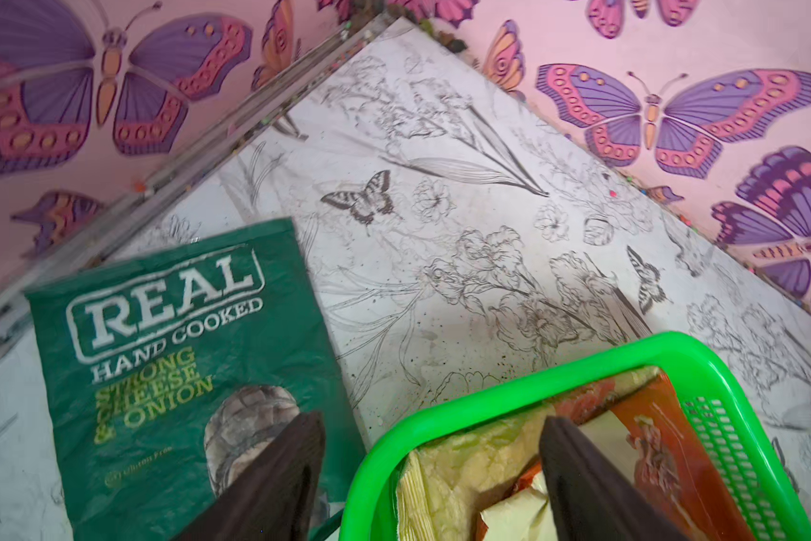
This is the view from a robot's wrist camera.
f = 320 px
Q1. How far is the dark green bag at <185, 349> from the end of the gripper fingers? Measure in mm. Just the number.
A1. 255

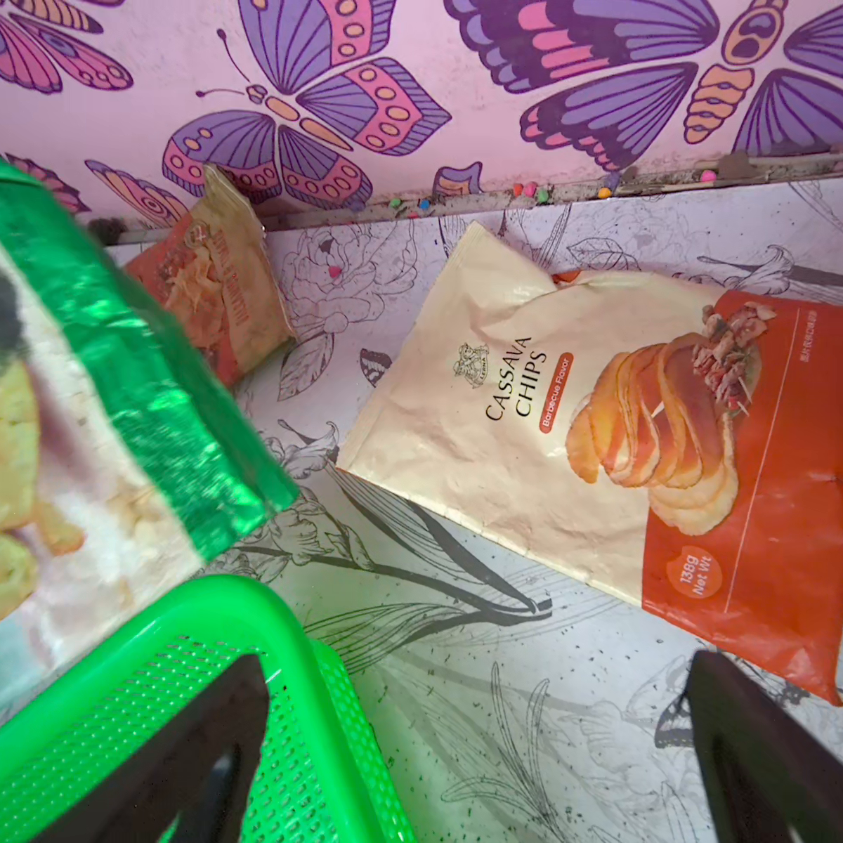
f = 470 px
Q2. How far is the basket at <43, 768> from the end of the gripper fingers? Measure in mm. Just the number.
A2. 324

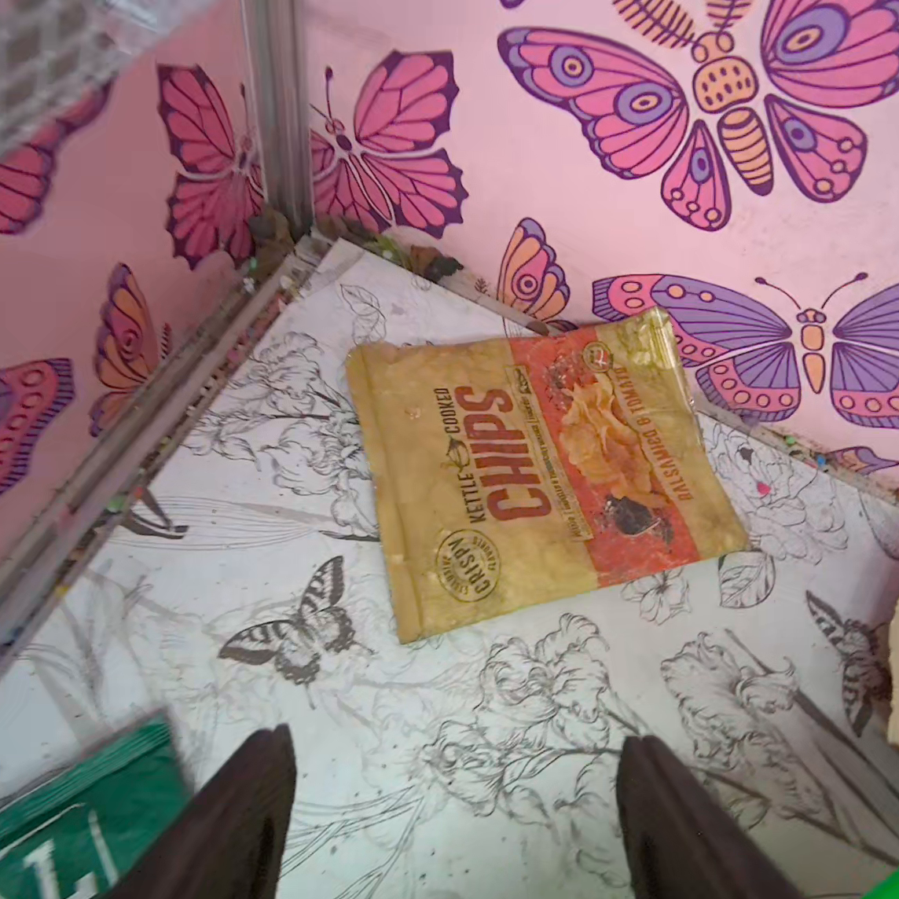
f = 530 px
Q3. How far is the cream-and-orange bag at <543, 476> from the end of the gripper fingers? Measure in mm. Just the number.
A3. 320

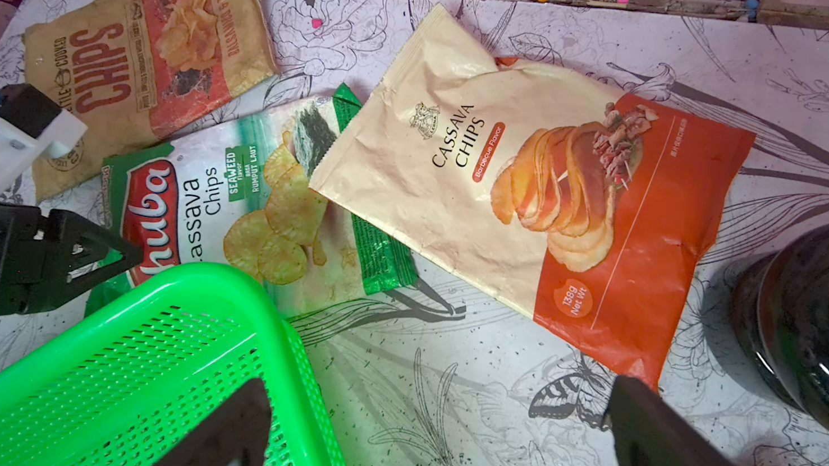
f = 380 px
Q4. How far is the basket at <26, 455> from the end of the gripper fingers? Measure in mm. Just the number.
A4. 399

